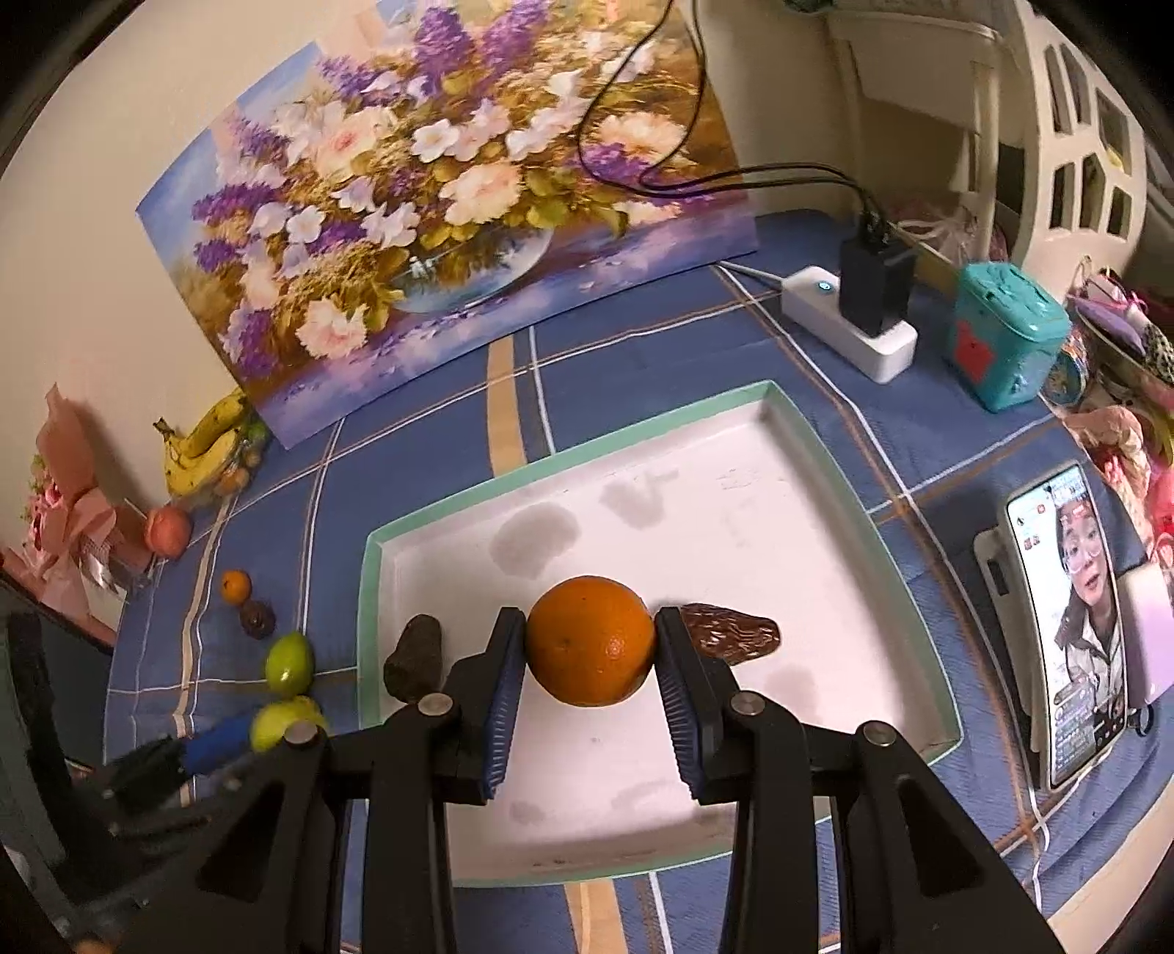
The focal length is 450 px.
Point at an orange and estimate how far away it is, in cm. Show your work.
Location: (588, 630)
Edge pixels: (525, 641), (654, 641)
Span in the image = 654 − 525 = 129 px
Actual span ≈ 3.3 cm
Depth = focal length × actual span / span in the image = 450 × 3.3 / 129 = 11.5 cm
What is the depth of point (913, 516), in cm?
20.5
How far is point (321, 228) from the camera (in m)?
0.311
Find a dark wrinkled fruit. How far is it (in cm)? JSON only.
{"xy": [413, 667], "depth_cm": 22.0}
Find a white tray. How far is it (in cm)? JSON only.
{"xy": [723, 501], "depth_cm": 25.0}
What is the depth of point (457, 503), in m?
0.285
